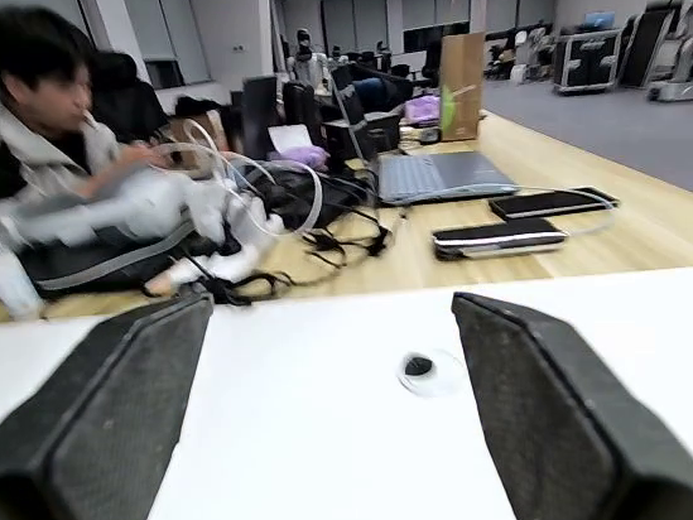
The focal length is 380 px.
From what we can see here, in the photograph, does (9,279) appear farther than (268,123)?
No

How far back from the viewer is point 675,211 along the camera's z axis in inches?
21.97

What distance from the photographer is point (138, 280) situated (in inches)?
20.77

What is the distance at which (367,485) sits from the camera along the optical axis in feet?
0.78

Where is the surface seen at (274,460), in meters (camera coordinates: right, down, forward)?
(-0.050, 0.139, 0.258)

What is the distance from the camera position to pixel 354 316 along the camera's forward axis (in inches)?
15.88

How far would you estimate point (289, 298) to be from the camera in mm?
468

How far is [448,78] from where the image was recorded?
115.7 centimetres

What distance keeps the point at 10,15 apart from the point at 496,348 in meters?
1.20

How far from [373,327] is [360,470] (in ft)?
0.50

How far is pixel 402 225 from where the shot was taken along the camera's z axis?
0.64 m

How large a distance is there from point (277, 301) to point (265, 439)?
0.681 ft

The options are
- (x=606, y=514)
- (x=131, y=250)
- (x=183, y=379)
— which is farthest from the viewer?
(x=131, y=250)

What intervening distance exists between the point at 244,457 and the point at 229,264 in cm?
29.4

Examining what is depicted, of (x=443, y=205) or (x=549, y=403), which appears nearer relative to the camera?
(x=549, y=403)

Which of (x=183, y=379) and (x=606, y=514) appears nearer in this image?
(x=606, y=514)

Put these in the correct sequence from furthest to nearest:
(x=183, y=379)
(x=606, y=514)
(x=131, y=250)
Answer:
(x=131, y=250) → (x=183, y=379) → (x=606, y=514)

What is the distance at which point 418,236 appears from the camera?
1.933 ft

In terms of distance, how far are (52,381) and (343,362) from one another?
29.5cm

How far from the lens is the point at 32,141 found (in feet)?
2.98

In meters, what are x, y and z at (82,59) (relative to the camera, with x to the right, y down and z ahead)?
(-0.637, -0.482, 0.924)

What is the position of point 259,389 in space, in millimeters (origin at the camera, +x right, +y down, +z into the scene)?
(-75, 111, 321)

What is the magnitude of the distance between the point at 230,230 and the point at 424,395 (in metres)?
0.36
